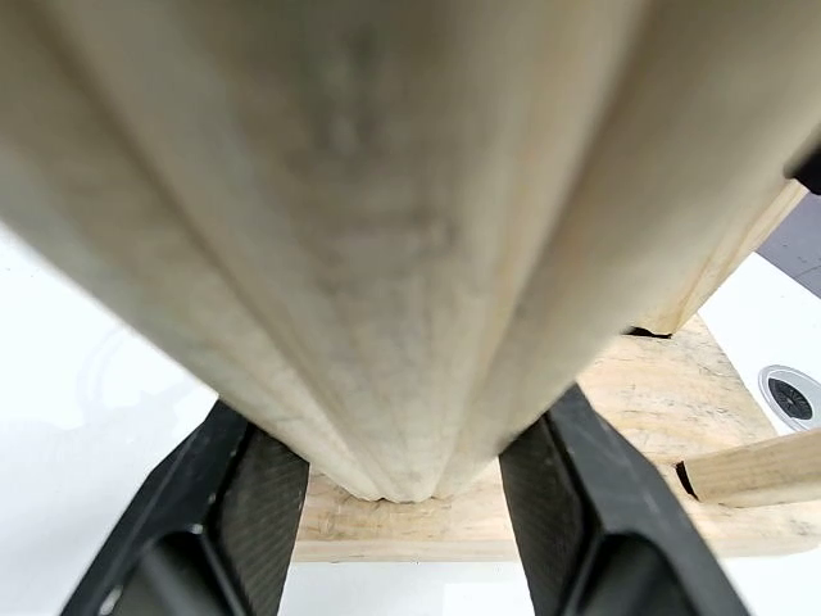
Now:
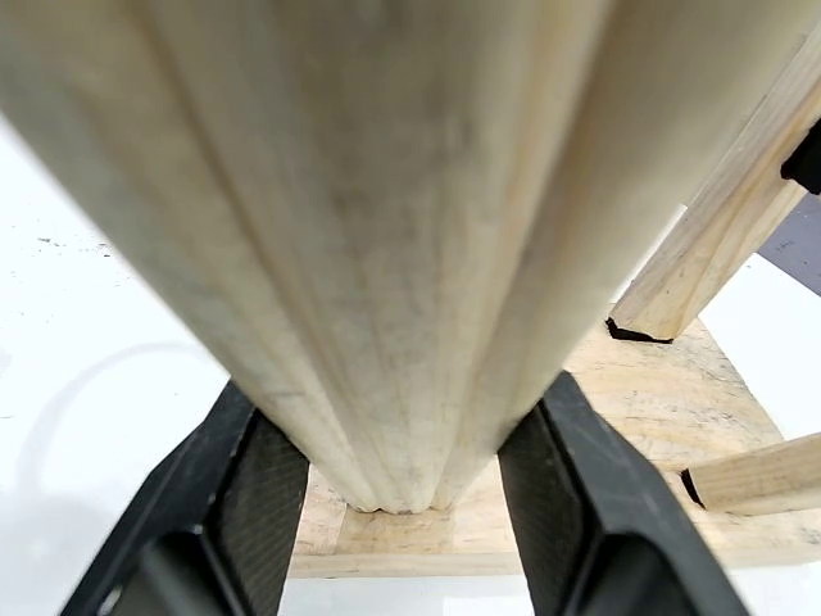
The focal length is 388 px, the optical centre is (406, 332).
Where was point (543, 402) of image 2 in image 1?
on the gripper
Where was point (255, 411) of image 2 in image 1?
on the gripper
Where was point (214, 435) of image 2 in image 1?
on the gripper
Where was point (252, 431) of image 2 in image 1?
on the gripper
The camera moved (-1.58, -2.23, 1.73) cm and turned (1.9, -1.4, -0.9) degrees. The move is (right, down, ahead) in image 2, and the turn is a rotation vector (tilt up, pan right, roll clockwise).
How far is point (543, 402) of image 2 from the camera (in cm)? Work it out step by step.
In image 1: it moves with the camera, so can't triangulate
Estimated depth ≈ 6.6 cm
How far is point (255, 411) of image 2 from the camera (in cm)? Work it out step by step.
In image 1: it moves with the camera, so can't triangulate
Estimated depth ≈ 6.6 cm
